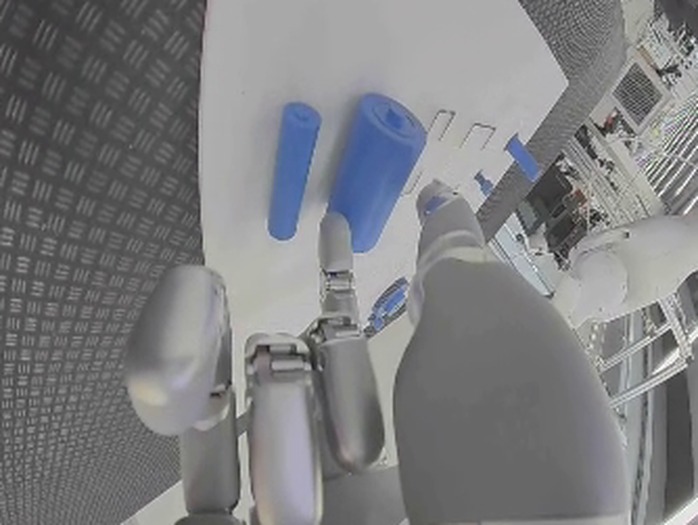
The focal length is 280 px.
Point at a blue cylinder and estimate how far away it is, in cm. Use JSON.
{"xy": [387, 141], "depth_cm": 10.5}
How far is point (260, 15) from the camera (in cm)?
6.2
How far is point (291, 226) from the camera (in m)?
0.122
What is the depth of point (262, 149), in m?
0.098
